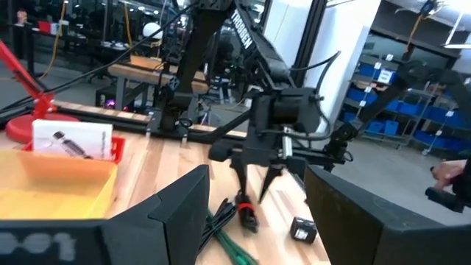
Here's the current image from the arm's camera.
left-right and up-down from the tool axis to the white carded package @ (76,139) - 29.8cm left; 9.6cm down
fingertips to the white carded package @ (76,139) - 43.1cm
